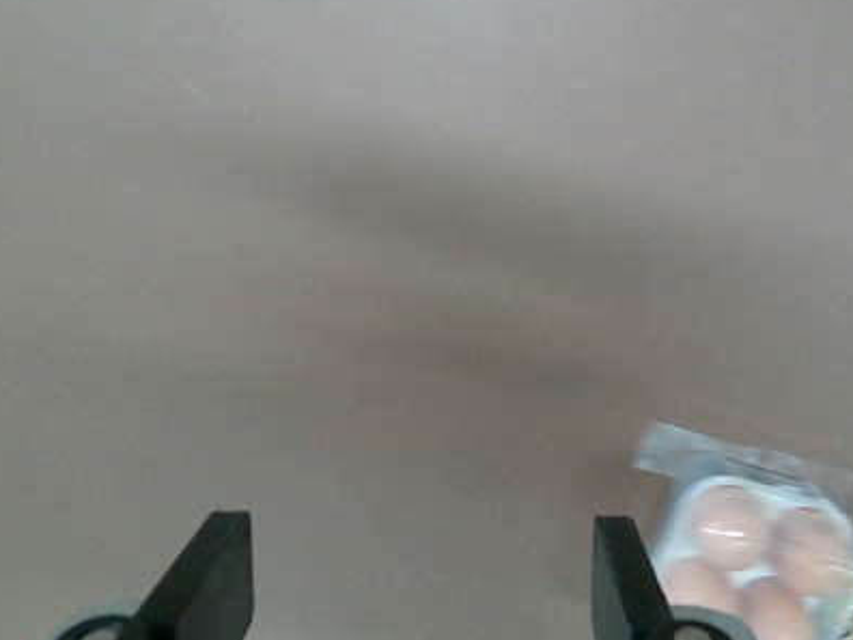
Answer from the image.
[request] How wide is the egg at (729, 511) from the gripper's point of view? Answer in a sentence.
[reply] That'd be about 1.5 inches.
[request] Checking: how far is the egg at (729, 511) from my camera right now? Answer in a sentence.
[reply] The depth is 17.5 inches.
